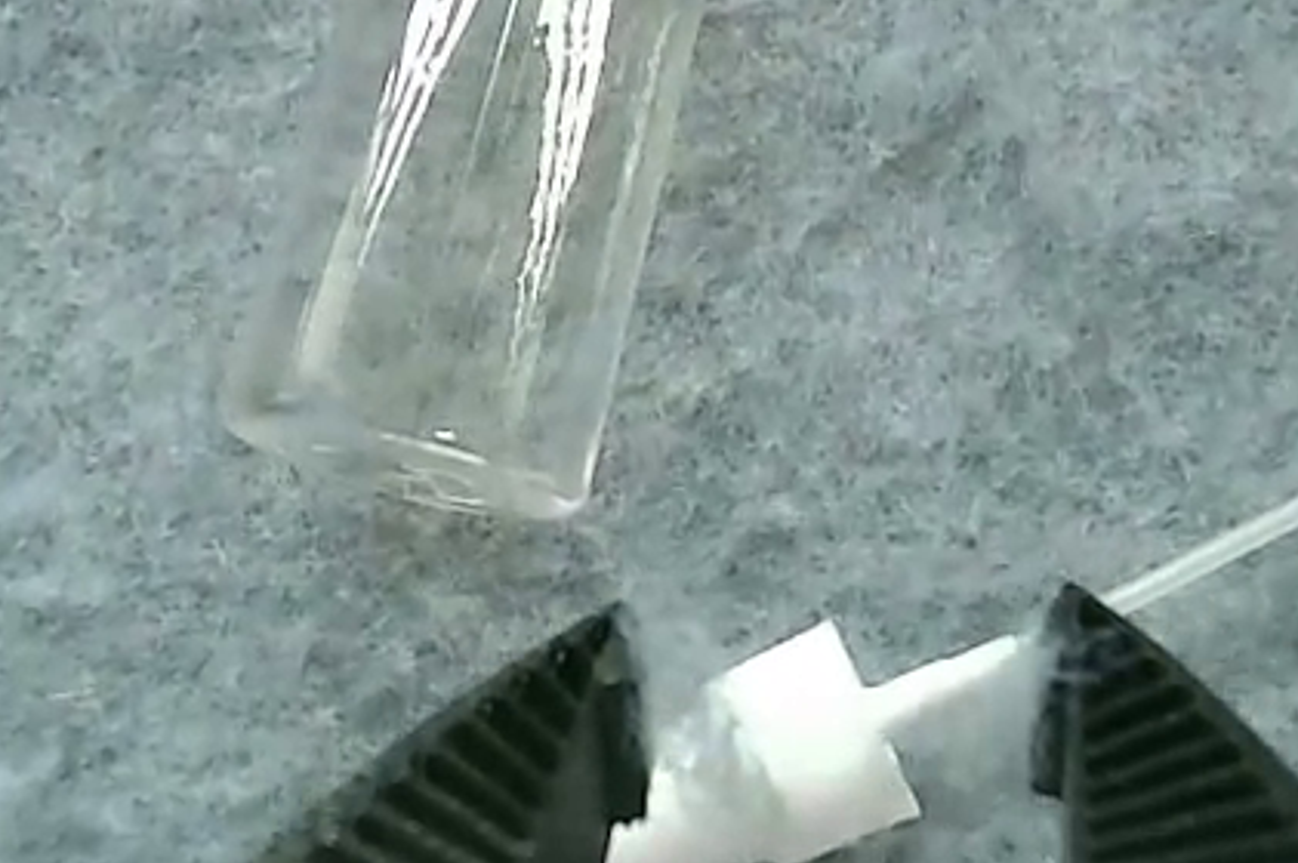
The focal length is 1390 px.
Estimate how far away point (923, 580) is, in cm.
16.7
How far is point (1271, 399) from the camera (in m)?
0.168
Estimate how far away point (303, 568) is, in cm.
17.6
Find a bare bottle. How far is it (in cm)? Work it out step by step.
Location: (427, 352)
Edge pixels: (330, 49), (671, 135)
Size in the image = √((671 − 330)² + (135 − 49)²) = 352 px
Actual size ≈ 5.0 cm
Distance from the camera = focal length × actual size / size in the image = 1390 × 5.0 / 352 = 19.7 cm
